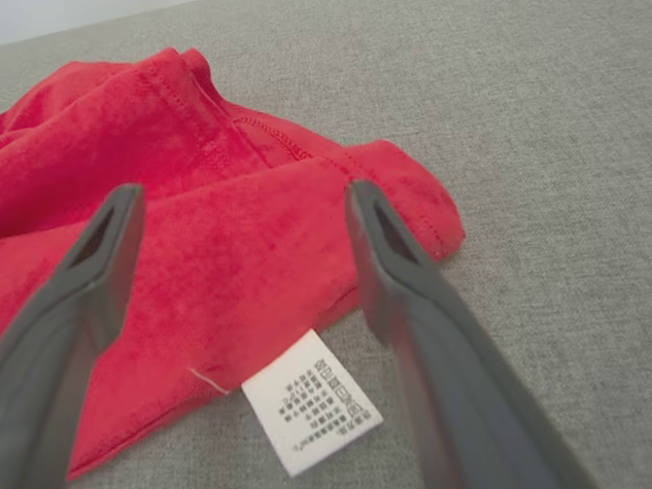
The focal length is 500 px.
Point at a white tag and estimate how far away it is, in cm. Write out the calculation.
Location: (309, 402)
Edges: (271, 362), (339, 449)
Apparent size = √((339 - 271)² + (449 - 362)²) = 110 px
Physical size ≈ 2.9 cm
Depth = focal length · physical size / apparent size = 500 · 2.9 / 110 = 13.2 cm
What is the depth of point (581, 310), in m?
0.145
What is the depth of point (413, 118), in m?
0.218
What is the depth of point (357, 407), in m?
0.133
